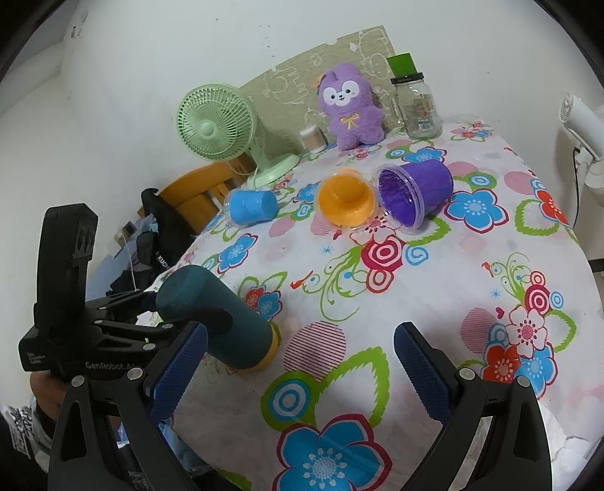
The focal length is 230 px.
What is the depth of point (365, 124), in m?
0.447
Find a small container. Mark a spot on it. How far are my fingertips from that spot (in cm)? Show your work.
Where the fingertips would meet: at (302, 322), depth ≈ 12.9 cm
Small container: at (246, 207), depth ≈ 39.7 cm
Ahead = object depth - fingertip depth = 39.7 - 12.9 = 26.8 cm
Right of the fingertips ≈ -9.7 cm
Down from the fingertips ≈ -12.6 cm
Straight-line distance = sqrt(ahead^2 + right^2 + down^2) = sqrt(26.8^2 + (-9.7)^2 + (-12.6)^2) = 31.2 cm
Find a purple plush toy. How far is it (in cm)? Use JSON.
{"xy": [344, 93], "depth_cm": 42.8}
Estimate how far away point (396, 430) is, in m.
0.113
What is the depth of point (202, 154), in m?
0.536
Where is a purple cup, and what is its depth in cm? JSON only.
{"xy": [416, 200], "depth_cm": 19.6}
